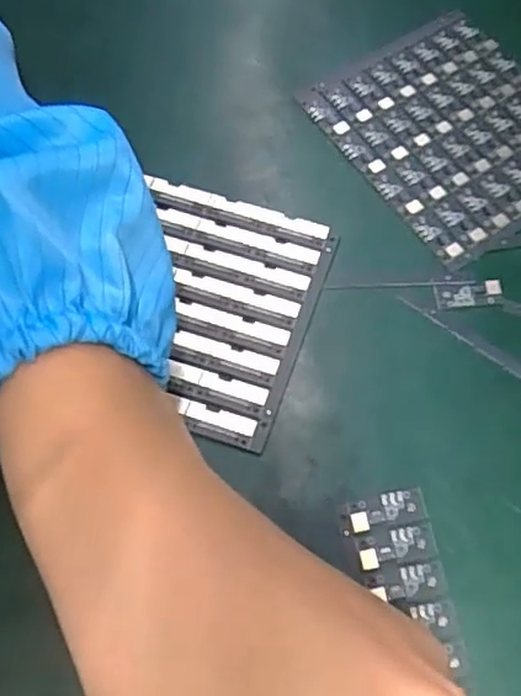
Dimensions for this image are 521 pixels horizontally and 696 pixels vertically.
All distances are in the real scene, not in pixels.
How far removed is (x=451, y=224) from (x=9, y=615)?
0.211 metres

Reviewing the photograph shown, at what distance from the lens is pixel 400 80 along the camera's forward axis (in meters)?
0.304

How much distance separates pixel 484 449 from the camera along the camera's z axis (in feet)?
0.777

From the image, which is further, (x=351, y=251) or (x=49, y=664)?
(x=351, y=251)

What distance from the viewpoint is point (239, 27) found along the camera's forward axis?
2.362 feet

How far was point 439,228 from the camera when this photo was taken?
273 millimetres

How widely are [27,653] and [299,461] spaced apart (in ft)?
0.339

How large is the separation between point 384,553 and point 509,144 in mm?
178

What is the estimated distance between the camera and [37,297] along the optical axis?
17.7 cm

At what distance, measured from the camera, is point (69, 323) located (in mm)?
175

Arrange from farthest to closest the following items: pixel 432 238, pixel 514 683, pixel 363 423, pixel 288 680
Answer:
pixel 432 238 → pixel 363 423 → pixel 514 683 → pixel 288 680

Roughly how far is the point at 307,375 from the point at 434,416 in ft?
0.159

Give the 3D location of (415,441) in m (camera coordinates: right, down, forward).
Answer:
(0.055, 0.033, 0.241)

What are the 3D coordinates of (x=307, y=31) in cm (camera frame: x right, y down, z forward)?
(4.8, -32.1, 69.5)

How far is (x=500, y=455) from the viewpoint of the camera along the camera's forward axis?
235mm

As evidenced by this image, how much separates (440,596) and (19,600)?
0.133m

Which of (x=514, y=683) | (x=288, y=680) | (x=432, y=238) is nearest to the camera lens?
(x=288, y=680)

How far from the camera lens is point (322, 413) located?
248mm

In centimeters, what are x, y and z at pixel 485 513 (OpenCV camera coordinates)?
(7.6, 5.5, 22.8)

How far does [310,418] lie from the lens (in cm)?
24.7

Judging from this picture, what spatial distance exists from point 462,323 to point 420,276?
0.082 feet

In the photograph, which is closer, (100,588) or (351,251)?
(100,588)

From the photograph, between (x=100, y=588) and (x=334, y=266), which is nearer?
(x=100, y=588)
